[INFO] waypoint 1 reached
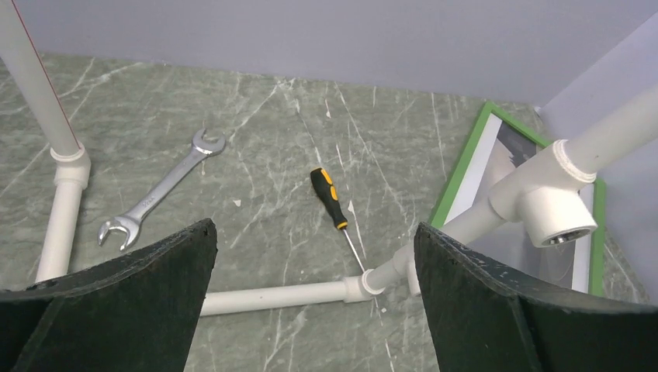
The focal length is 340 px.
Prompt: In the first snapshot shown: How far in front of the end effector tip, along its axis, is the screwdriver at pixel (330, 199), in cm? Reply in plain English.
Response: 22.8 cm in the pointing direction.

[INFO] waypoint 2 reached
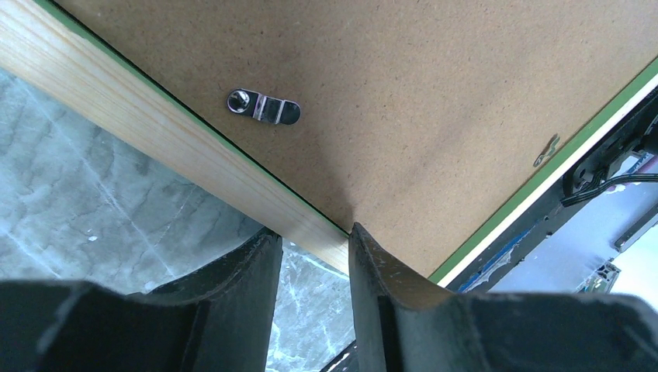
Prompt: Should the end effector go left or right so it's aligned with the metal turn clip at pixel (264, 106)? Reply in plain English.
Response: Hmm, left.

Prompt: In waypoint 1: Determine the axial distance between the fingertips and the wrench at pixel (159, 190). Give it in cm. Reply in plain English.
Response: Estimated 20.1 cm.

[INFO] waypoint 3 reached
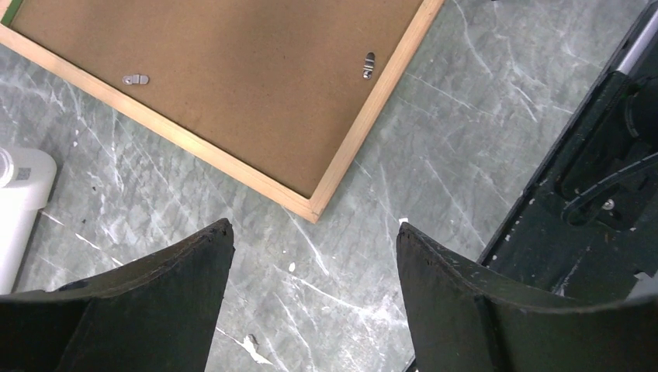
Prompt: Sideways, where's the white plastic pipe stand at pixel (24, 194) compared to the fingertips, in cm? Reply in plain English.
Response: For the white plastic pipe stand at pixel (24, 194): 24.4 cm left.

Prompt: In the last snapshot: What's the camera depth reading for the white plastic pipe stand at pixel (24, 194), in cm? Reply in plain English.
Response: The camera is 27.1 cm from the white plastic pipe stand at pixel (24, 194).

